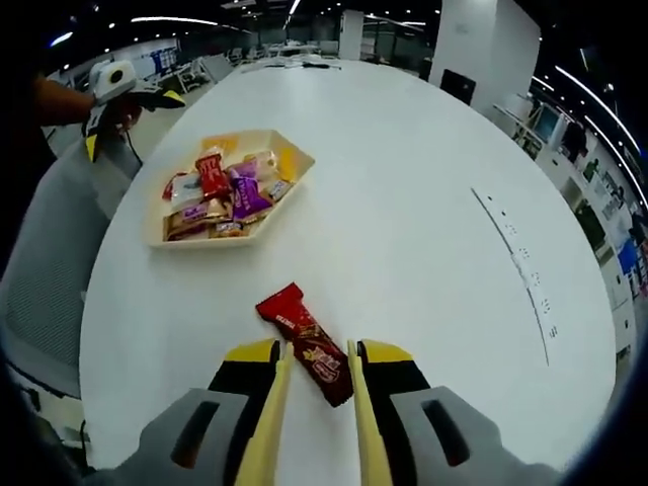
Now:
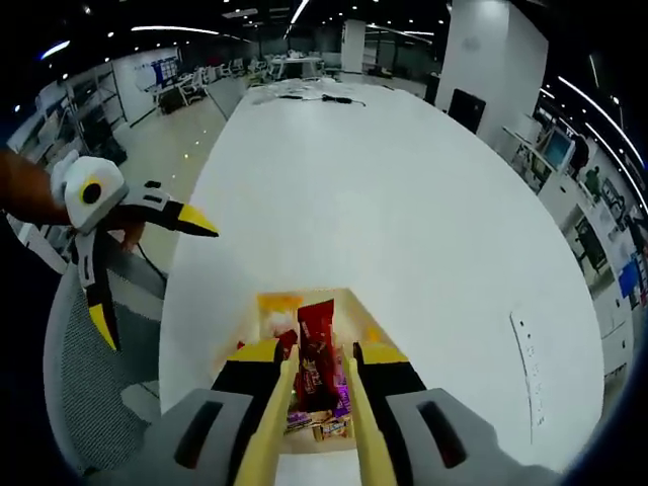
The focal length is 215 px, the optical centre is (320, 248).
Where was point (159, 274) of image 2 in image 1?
[139, 161]
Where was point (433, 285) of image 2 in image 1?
[367, 147]
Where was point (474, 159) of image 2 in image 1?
[442, 103]
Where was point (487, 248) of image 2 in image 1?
[439, 142]
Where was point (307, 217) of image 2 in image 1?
[260, 116]
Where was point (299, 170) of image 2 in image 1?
[264, 98]
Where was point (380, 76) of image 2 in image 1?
[377, 64]
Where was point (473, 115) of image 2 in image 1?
[464, 93]
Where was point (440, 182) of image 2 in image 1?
[395, 105]
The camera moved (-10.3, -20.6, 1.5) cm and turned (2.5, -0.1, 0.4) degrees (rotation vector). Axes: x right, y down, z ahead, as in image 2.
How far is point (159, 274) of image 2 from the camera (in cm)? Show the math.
Match in image 1: (139, 161)
Lens distortion: too large to triangulate
Estimated depth ≈ 28.3 cm
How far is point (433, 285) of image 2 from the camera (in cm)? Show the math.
Match in image 1: (367, 147)
Lens distortion: too large to triangulate
Estimated depth ≈ 30.0 cm
